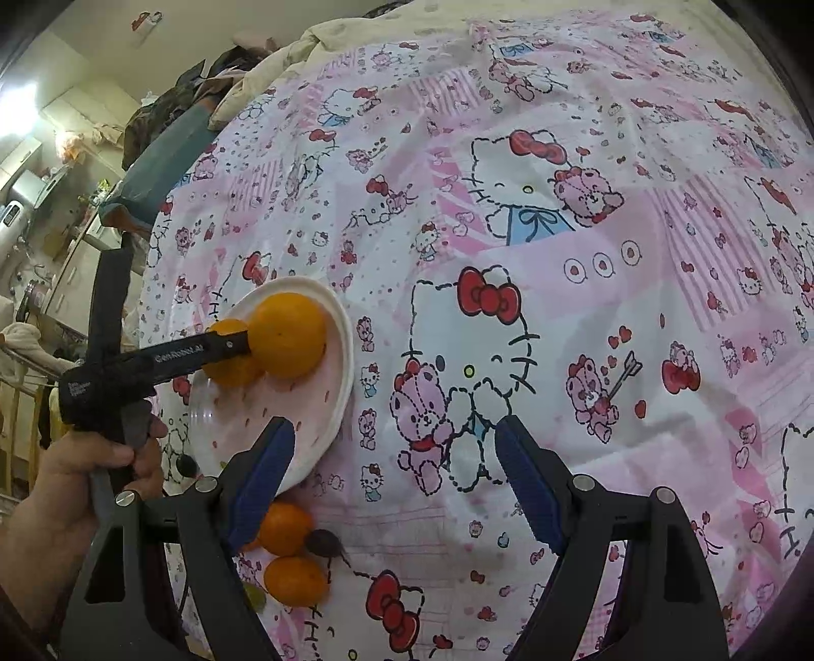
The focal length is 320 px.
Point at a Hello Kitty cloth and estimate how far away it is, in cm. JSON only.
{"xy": [555, 223], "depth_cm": 18.8}
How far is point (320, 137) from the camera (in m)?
0.36
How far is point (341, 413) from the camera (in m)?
0.20
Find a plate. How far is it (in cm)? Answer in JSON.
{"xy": [227, 418], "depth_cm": 26.6}
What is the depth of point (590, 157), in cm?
18.4
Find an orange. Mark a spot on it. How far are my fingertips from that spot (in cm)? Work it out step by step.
Where the fingertips would meet: pixel (397, 425), depth ≈ 12.9 cm
Orange: pixel (286, 327), depth ≈ 22.0 cm
Ahead = object depth - fingertip depth = 22.0 - 12.9 = 9.1 cm
Right of the fingertips ≈ -8.0 cm
Down from the fingertips ≈ -4.5 cm
Total distance = √(ahead² + right² + down²) = √(9.1² + (-8.0)² + (-4.5)²) = 12.9 cm
